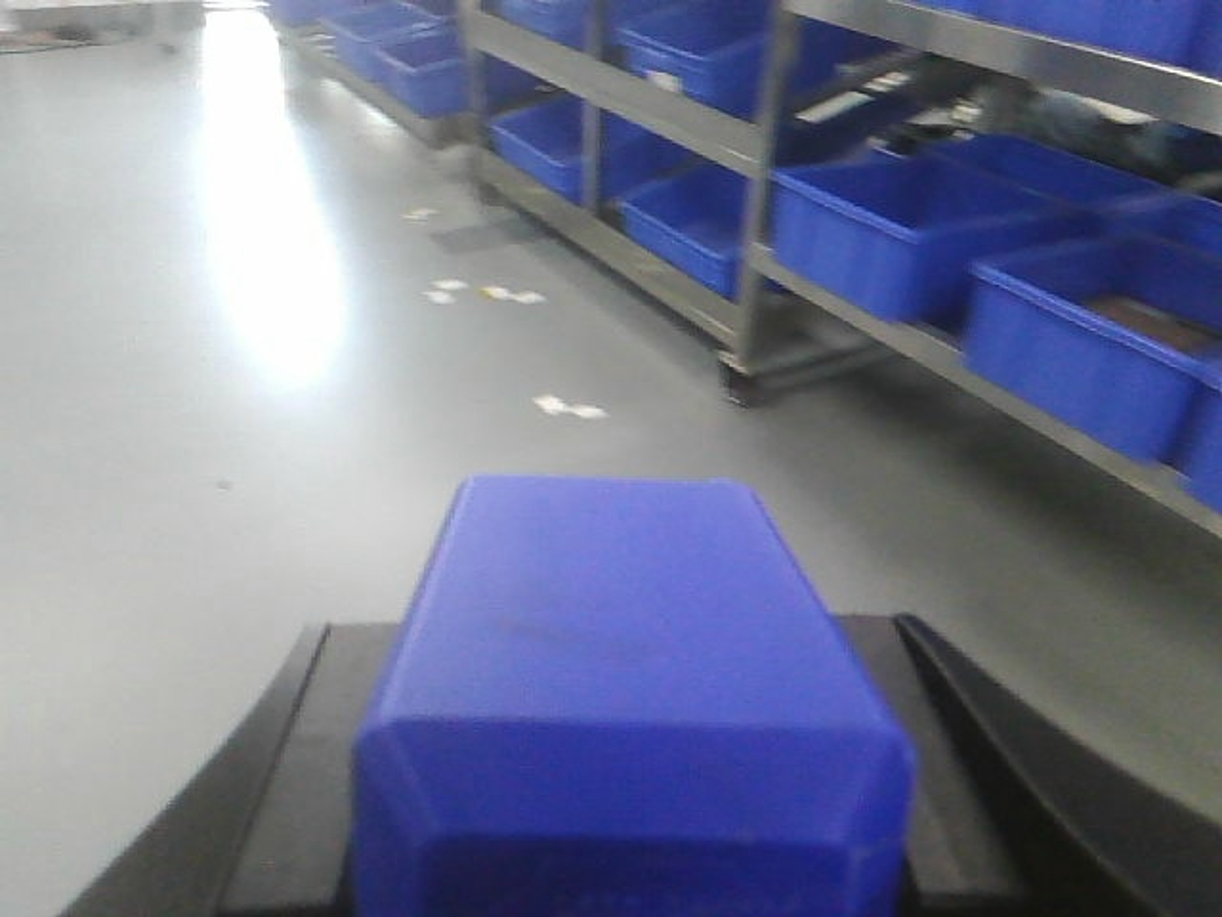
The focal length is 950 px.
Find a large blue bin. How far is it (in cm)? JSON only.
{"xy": [888, 234], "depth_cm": 156.1}
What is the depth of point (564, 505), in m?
0.11
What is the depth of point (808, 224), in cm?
170.9
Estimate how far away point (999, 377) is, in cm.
145.1
